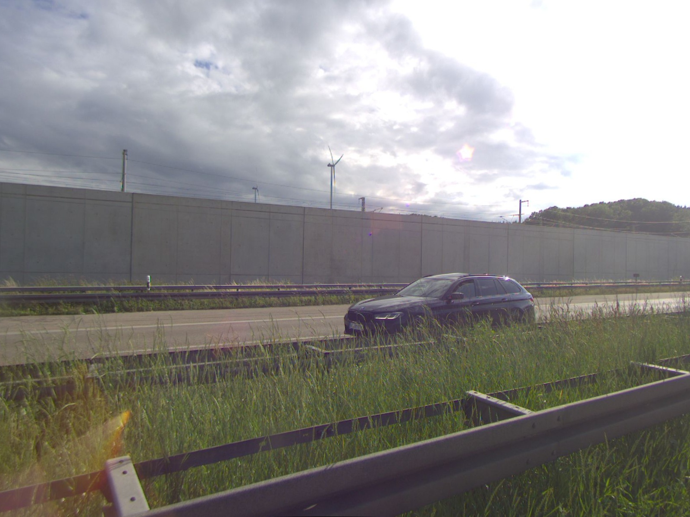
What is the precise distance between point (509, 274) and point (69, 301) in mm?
33727

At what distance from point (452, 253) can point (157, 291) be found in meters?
23.8

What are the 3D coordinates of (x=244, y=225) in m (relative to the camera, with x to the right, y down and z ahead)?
(-5.99, -1.88, 25.01)

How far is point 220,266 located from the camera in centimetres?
2429

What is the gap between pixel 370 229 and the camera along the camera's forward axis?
29984 mm

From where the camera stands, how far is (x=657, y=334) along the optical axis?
4.40m

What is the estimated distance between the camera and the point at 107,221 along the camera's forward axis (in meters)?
21.1

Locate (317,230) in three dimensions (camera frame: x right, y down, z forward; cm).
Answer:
(-181, -175, 2770)

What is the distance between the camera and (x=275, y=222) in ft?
85.6

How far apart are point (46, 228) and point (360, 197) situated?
179 feet

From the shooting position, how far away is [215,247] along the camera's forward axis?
947 inches

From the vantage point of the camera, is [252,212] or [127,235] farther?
[252,212]

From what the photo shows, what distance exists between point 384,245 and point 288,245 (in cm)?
761

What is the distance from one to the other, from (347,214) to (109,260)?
14689 millimetres

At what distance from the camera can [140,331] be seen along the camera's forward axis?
31.9 ft

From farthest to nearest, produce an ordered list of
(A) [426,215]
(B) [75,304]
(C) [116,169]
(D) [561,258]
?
1. (D) [561,258]
2. (C) [116,169]
3. (A) [426,215]
4. (B) [75,304]

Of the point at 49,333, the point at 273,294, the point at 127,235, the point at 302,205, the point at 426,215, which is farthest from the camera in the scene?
the point at 426,215

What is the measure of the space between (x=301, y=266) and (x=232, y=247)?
465 centimetres

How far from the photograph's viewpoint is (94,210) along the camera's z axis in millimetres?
20801

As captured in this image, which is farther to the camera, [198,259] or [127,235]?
[198,259]

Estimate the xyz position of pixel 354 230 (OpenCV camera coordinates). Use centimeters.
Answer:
(63, -183, 2924)

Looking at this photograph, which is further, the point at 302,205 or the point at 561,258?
the point at 561,258

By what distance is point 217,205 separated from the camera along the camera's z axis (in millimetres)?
24136
